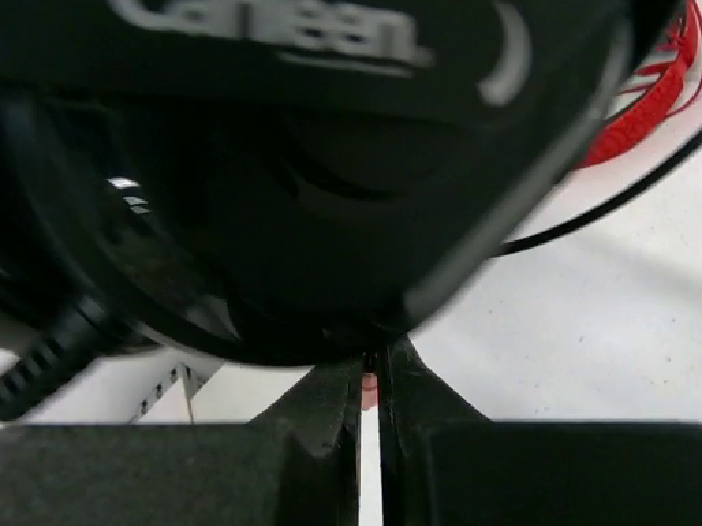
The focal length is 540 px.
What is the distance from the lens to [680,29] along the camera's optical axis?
43.1 centimetres

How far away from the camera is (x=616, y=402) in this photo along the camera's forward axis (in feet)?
1.078

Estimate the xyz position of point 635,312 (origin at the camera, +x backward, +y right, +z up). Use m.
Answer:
(-0.355, 0.194, -0.033)

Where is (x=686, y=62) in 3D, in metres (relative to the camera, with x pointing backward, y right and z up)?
(-0.424, 0.279, 0.167)

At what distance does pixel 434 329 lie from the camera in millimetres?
477

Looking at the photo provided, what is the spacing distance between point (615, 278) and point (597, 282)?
0.013 metres

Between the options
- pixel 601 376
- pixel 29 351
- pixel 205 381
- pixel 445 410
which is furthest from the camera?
pixel 205 381

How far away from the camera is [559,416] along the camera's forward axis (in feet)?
1.144

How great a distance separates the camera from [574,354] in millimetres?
368

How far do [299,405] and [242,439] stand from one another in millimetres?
54

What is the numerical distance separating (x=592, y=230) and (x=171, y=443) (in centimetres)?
44.1

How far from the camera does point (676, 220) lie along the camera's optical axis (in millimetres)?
375

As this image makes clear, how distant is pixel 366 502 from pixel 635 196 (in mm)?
395

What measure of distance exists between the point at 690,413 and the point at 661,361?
0.037 meters

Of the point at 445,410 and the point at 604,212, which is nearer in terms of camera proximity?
the point at 445,410

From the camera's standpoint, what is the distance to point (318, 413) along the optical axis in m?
0.083

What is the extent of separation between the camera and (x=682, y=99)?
437 millimetres

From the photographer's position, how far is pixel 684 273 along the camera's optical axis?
13.62 inches

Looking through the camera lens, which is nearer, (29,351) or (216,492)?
(216,492)

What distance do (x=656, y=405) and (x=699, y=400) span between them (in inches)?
0.93

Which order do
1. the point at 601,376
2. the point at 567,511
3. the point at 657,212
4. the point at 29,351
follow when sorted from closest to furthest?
the point at 567,511 → the point at 29,351 → the point at 601,376 → the point at 657,212

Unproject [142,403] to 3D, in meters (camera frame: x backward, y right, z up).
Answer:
(-0.783, -0.296, -0.200)

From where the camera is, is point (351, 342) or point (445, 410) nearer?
point (445, 410)
